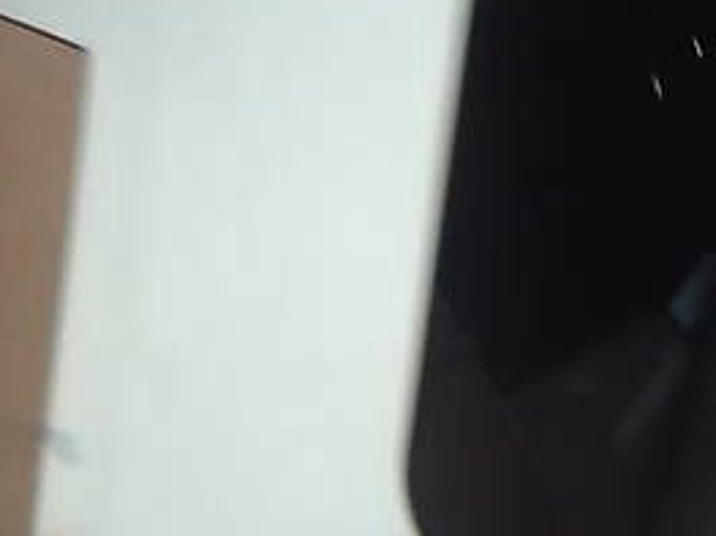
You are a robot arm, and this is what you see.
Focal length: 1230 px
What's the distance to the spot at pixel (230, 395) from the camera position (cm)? It's about 34.9 centimetres away.
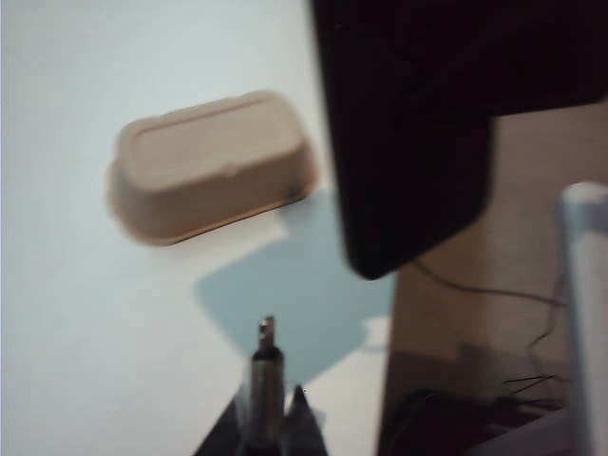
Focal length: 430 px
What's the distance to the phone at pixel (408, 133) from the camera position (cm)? It's about 17.4 centimetres away.
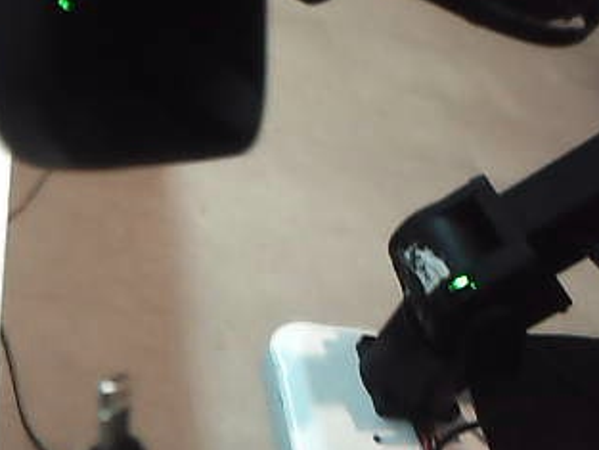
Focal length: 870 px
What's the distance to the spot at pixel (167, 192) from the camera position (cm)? It's about 180.8 centimetres away.
